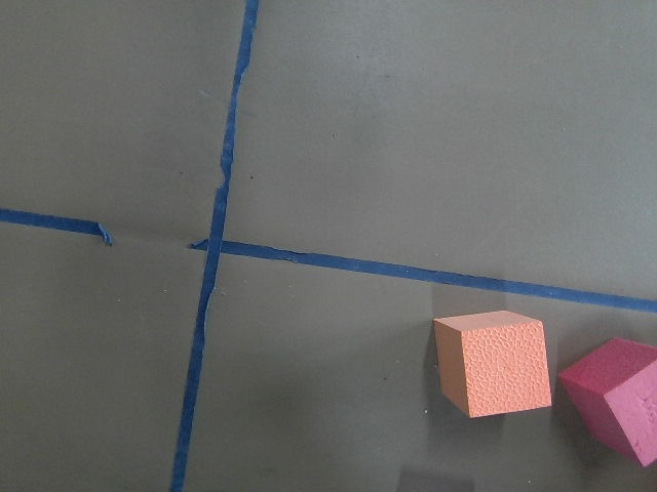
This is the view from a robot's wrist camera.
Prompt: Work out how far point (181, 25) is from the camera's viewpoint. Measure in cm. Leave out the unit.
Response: 37

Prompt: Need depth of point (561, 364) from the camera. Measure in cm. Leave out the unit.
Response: 39

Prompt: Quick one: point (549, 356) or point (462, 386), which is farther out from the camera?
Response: point (549, 356)

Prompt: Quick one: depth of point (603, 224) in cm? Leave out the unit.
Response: 40

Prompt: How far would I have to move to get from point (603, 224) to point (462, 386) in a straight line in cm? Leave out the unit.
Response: 19

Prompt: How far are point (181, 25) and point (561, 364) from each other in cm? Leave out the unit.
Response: 41

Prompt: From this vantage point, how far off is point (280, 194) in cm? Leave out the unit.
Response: 38

